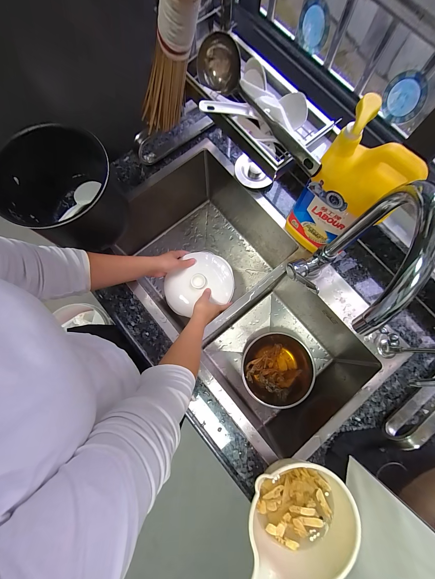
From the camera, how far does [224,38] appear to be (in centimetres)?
42.3

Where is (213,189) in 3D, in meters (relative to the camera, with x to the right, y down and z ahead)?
(-0.013, -0.329, 0.774)

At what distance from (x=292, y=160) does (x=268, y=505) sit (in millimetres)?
636

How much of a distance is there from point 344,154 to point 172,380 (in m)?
0.421

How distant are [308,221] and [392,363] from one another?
0.374 metres

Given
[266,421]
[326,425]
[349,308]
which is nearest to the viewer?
[326,425]

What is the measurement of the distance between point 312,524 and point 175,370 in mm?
399

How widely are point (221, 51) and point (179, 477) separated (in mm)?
1910

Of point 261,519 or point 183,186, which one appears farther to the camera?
point 183,186

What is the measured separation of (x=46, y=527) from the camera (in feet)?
0.361

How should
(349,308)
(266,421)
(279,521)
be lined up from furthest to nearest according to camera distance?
(266,421)
(349,308)
(279,521)

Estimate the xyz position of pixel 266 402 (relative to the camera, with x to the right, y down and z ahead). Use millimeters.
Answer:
(139, 322, 588)

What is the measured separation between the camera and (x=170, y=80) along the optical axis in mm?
407

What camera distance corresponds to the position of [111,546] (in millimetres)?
121

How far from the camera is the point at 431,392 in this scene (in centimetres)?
44.0

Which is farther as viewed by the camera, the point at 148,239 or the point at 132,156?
the point at 148,239

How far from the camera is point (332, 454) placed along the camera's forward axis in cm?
42.5

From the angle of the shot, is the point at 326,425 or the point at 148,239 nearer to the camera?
the point at 326,425

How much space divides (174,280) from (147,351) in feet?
0.693

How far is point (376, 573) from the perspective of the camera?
1.052 feet

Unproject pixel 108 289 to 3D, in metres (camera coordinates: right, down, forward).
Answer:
(-0.255, 0.006, 0.523)

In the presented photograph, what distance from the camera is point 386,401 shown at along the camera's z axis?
45.6 centimetres

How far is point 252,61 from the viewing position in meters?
0.463
